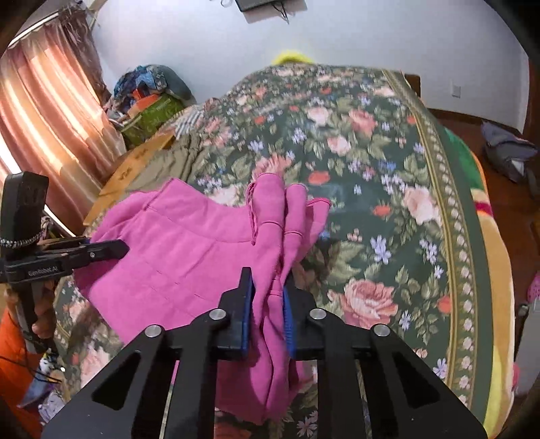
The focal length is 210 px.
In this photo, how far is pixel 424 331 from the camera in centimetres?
11.7

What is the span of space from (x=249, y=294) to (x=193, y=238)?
10.4 cm

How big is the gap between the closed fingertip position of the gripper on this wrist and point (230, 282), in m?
0.032

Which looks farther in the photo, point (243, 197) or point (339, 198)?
point (243, 197)

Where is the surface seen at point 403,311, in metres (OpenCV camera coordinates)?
(0.112, 0.070, 0.128)

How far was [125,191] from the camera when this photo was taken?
41.5cm

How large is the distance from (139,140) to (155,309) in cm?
179.5

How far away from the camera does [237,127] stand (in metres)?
0.367

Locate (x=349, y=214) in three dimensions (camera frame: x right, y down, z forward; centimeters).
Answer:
(9.4, -1.1, 21.2)

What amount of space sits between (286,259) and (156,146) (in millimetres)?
918

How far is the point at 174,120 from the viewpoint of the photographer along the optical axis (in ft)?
3.352

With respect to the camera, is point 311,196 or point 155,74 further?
point 155,74

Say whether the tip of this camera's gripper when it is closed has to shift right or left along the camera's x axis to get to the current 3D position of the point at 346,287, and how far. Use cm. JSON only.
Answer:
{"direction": "right", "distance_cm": 6.7}

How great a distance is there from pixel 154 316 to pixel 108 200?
30.89 inches

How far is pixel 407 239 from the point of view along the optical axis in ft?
0.565

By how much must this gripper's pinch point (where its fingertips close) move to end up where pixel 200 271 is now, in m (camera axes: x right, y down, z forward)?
(-0.051, 0.001, 0.029)

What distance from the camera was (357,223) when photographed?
7.92 inches

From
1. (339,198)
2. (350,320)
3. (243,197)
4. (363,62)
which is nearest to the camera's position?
(350,320)

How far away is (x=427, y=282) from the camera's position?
0.142 m

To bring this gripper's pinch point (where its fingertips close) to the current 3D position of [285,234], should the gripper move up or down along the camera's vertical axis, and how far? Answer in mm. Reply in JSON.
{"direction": "up", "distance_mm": 31}

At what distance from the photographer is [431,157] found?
212mm

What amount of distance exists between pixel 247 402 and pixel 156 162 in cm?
49.9

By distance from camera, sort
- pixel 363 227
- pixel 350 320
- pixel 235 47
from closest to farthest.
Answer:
1. pixel 350 320
2. pixel 363 227
3. pixel 235 47

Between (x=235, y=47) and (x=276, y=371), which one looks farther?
(x=235, y=47)

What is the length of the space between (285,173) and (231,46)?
1.483 meters

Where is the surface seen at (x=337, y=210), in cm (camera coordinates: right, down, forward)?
(8.2, -1.6, 22.1)

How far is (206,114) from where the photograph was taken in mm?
638
